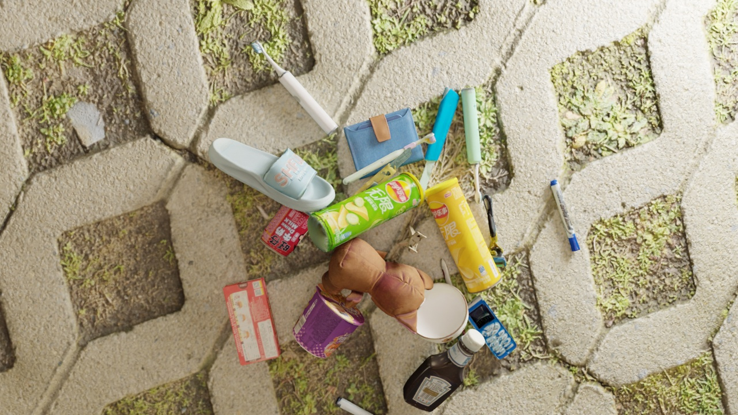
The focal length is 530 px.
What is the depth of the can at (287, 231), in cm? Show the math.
Edges: (301, 211), (273, 251)
Physical span parallel to the image plane ≈ 8.9 cm
Span in pixels = √((301 − 273)² + (251 − 211)²) = 49 px
Distance = focal length × physical span / span in pixels = 530 × 8.9 / 49 = 96.3 cm
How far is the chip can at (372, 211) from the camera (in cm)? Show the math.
Edges: (309, 237), (419, 182)
Physical span parallel to the image plane ≈ 21.8 cm
Span in pixels = √((419 − 309)² + (237 − 182)²) = 123 px
Distance = focal length × physical span / span in pixels = 530 × 21.8 / 123 = 93.9 cm
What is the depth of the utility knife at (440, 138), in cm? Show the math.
Edges: (453, 90), (421, 185)
Physical span parallel to the image plane ≈ 19.3 cm
Span in pixels = √((453 − 421)² + (185 − 90)²) = 100 px
Distance = focal length × physical span / span in pixels = 530 × 19.3 / 100 = 102.3 cm
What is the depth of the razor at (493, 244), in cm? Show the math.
Edges: (484, 195), (501, 267)
Physical span parallel to the image plane ≈ 14.4 cm
Span in pixels = √((501 − 484)² + (267 − 195)²) = 74 px
Distance = focal length × physical span / span in pixels = 530 × 14.4 / 74 = 103.1 cm
